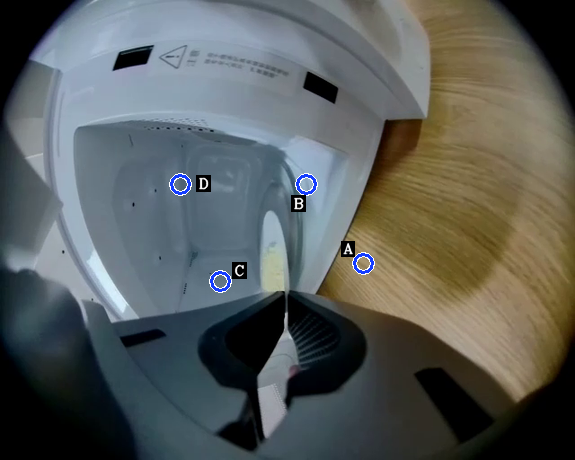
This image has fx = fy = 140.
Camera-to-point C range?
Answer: 29.5 centimetres
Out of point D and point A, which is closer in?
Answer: point A
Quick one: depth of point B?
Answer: 12.8 centimetres
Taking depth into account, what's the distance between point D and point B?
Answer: 27.4 centimetres
